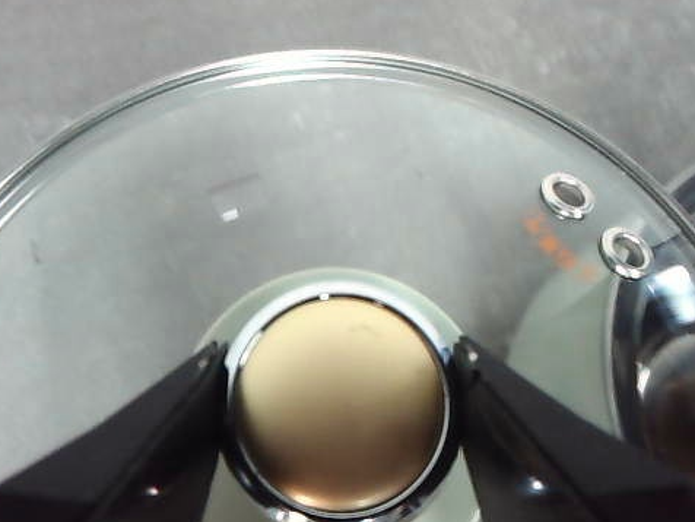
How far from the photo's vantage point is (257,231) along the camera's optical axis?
16.52 inches

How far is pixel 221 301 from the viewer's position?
0.40m

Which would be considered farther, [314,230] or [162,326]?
[314,230]

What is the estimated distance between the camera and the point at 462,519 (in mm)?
133

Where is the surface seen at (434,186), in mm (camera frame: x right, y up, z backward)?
(56, 49, -429)

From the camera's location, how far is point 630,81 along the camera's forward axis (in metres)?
0.47

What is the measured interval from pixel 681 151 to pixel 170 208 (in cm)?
34.2

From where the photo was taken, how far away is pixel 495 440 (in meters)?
0.10

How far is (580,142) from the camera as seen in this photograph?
20.0cm

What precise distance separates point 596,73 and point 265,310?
0.43 meters

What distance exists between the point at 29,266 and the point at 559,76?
0.37 m

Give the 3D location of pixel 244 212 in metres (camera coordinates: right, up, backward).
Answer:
(-0.066, 0.031, -0.421)

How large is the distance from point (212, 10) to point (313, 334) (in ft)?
1.34

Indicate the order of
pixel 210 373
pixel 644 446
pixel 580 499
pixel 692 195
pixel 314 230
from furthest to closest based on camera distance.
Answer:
1. pixel 314 230
2. pixel 692 195
3. pixel 644 446
4. pixel 210 373
5. pixel 580 499

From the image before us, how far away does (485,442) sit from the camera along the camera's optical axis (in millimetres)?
107

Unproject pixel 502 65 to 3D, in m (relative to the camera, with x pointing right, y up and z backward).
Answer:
(0.111, 0.140, -0.470)

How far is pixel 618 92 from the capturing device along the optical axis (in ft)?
1.53

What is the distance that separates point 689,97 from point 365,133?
237mm

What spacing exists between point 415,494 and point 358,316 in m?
0.03

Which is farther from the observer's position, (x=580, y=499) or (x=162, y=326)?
(x=162, y=326)

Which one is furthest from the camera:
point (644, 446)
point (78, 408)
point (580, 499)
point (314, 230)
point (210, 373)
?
point (314, 230)

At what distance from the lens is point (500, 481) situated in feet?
0.33

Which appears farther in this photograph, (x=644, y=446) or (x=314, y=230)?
(x=314, y=230)
